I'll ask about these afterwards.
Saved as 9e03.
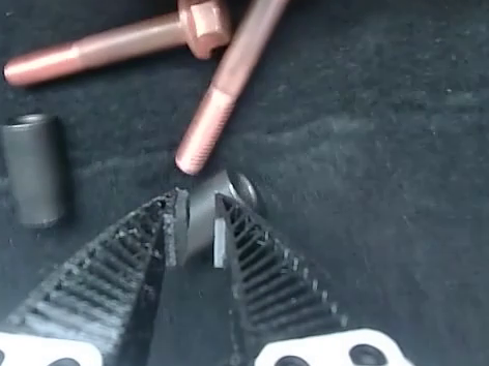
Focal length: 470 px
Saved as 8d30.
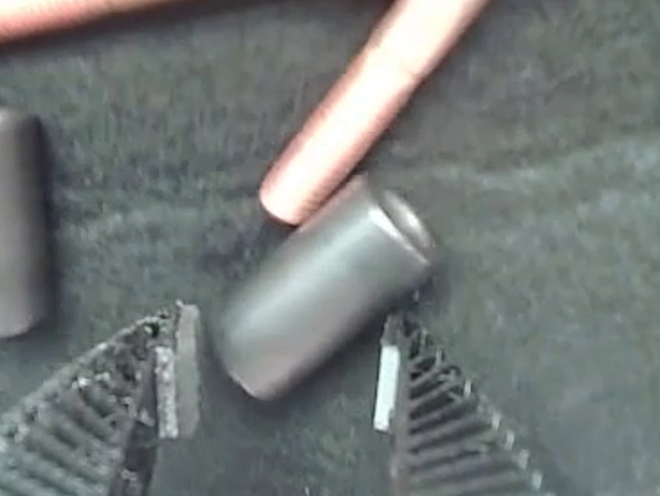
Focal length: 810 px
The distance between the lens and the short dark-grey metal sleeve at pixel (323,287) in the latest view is 12.4 cm.
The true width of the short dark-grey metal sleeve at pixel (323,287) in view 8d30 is 1.8 cm.
